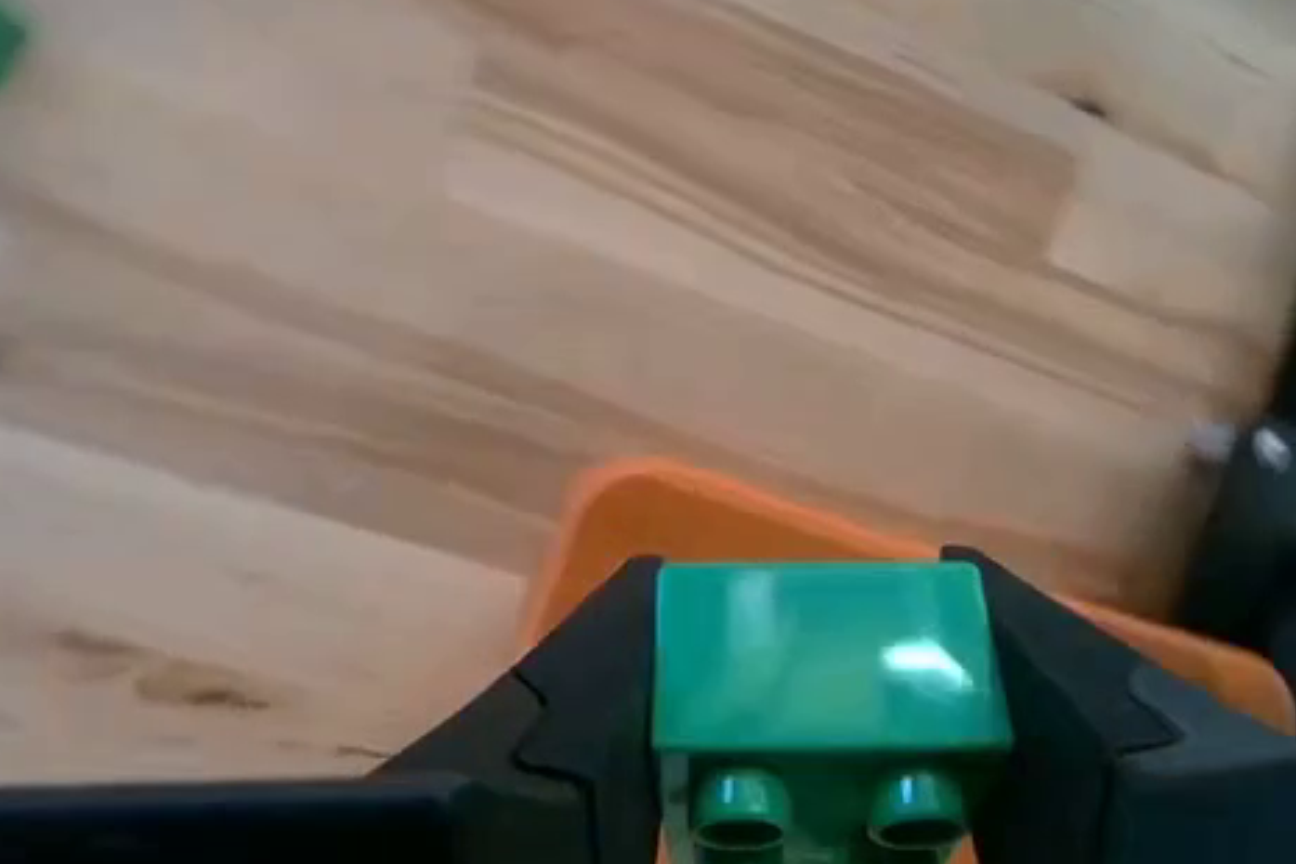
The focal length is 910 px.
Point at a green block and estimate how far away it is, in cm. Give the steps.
Pixel: (826, 703)
Endpoints: (656, 749), (1010, 749)
Size in pixels = 1010 - 656 = 354 px
True size ≈ 2.9 cm
Depth = focal length * true size / size in pixels = 910 * 2.9 / 354 = 7.5 cm
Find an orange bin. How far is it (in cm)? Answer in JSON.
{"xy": [653, 505], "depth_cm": 18.6}
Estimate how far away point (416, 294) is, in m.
0.231
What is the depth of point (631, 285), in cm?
24.3
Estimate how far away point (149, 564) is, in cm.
22.2
